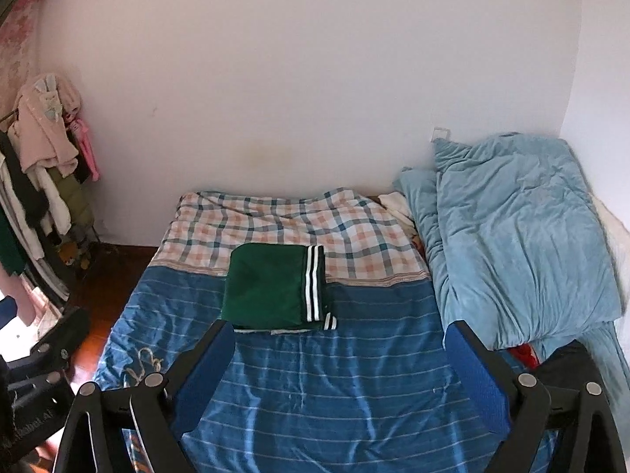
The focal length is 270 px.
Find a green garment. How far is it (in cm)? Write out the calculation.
Position in the image: (276, 288)
Edges: (226, 286), (325, 286)
Span in pixels = 325 - 226 = 99 px
Actual span ≈ 38.1 cm
Depth = focal length · actual span / span in pixels = 270 · 38.1 / 99 = 103.9 cm
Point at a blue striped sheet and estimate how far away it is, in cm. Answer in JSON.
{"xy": [352, 421], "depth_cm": 73.3}
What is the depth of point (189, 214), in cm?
131.2
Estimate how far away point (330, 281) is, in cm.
114.3
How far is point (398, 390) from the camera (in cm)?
81.6
